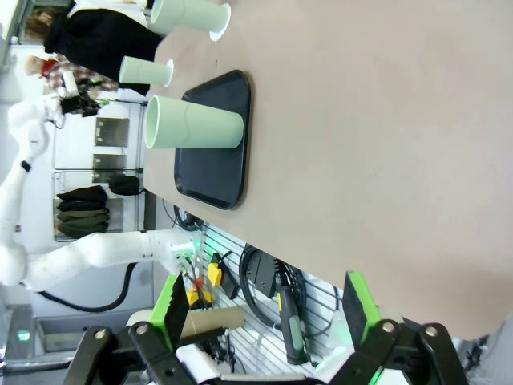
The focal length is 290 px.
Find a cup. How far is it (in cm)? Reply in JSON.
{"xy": [177, 123], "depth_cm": 42.1}
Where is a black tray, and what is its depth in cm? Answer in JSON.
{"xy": [209, 174], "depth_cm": 61.4}
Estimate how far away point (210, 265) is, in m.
0.872
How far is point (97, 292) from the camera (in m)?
3.930
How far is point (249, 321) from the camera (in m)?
0.769
